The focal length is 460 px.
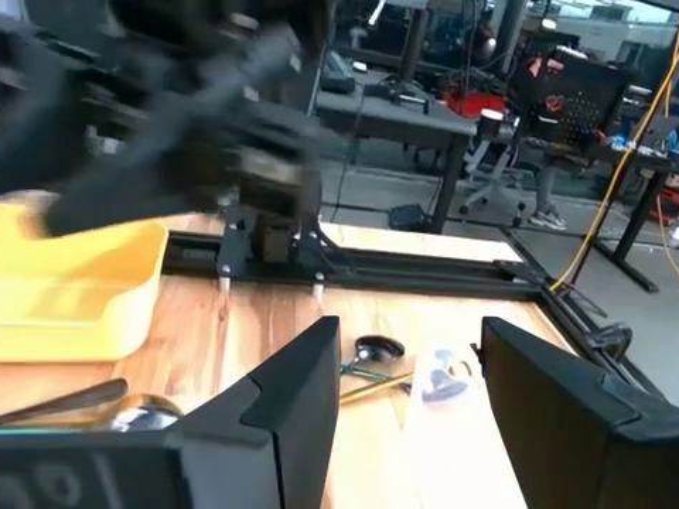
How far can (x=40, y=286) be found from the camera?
18.32 inches

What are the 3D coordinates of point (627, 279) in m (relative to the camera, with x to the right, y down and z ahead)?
(1.835, 0.158, 2.785)

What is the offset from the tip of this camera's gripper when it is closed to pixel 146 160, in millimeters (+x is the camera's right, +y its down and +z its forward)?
(-100, -58, 91)

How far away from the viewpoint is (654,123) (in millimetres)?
2495

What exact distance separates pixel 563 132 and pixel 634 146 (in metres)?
0.419

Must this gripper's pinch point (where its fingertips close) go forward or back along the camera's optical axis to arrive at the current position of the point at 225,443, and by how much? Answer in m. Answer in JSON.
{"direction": "back", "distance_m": 0.064}

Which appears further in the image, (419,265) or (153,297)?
(419,265)

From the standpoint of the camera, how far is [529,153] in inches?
96.46

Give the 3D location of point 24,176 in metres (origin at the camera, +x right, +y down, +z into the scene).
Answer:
(-0.135, -0.034, 0.206)

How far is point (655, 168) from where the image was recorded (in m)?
2.355

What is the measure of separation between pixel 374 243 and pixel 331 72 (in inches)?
18.69

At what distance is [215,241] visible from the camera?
578 millimetres

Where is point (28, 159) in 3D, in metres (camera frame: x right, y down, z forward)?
(-0.133, -0.041, 0.206)

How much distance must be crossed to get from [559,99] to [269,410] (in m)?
2.259

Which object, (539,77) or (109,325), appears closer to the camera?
(109,325)

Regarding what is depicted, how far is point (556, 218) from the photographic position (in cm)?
312.4

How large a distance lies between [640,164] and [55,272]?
8.765ft

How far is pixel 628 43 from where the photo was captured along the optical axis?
335.8 cm

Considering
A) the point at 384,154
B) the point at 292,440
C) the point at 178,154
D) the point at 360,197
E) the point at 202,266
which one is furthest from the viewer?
the point at 384,154

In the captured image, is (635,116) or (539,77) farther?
(635,116)

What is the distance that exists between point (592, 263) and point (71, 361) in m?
3.116

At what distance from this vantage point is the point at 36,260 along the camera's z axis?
463mm

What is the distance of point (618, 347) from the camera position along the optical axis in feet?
1.729

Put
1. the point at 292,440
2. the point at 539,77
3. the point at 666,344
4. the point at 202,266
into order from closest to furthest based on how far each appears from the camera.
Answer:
the point at 292,440
the point at 202,266
the point at 539,77
the point at 666,344

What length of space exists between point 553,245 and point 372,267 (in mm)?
2707

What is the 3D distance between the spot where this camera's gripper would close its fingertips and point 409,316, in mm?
442

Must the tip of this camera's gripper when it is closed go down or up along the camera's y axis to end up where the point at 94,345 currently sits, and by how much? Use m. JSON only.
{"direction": "down", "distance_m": 0.055}
